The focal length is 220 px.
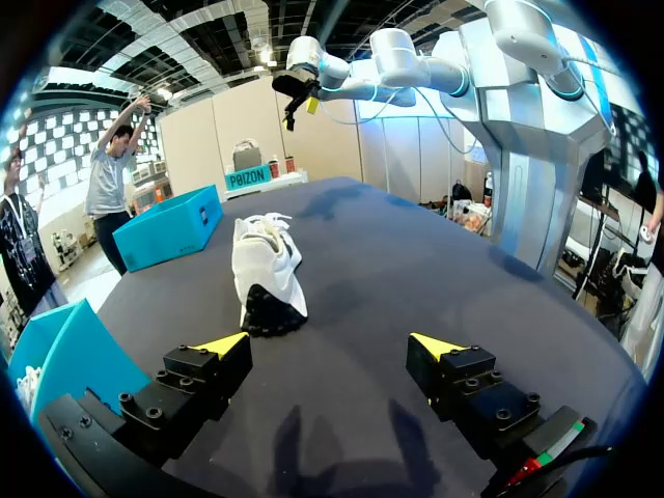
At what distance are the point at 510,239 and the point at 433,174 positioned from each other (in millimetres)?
2288

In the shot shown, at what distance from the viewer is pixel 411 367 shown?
3.70 inches

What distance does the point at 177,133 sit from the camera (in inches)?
75.83

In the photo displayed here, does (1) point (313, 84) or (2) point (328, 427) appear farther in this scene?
(1) point (313, 84)

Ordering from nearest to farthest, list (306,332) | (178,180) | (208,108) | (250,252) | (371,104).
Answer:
(250,252) → (306,332) → (371,104) → (208,108) → (178,180)

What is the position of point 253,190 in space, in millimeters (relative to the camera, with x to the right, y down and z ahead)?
(-673, -560, 1787)

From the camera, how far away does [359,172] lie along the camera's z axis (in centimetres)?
232.6

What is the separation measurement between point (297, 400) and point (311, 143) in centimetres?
238.9

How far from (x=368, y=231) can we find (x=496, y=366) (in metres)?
0.389

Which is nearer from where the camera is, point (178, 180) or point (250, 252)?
point (250, 252)

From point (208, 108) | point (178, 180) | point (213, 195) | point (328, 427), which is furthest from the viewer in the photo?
point (178, 180)

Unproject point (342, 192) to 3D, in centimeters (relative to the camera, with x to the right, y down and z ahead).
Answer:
(5.0, -24.9, 85.9)

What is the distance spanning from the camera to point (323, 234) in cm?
51.1

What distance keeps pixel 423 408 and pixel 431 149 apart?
2843 millimetres

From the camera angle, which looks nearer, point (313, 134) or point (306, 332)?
point (306, 332)

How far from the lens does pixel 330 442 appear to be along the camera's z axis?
13.6 cm

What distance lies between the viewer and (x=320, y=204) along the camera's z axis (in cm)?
73.9

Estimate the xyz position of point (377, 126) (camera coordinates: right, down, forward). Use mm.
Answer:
(505, -1387, 2049)

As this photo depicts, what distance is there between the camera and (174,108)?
10.999 ft

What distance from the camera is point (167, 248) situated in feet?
1.619

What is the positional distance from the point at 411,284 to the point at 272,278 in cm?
20.3

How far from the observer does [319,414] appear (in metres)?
0.163

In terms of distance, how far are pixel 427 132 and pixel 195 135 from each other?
283.0 cm
